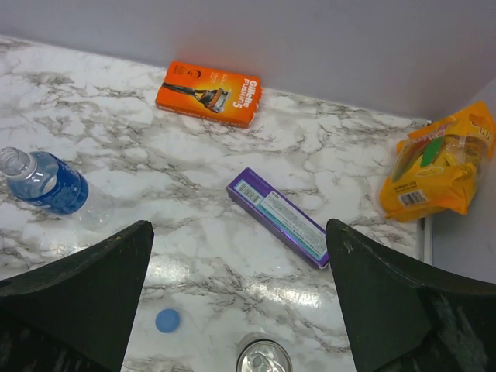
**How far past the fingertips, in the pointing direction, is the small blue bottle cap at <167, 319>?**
56 millimetres

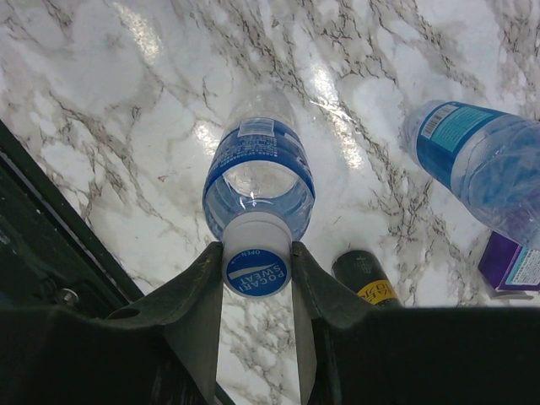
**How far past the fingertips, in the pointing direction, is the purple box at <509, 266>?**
89 millimetres

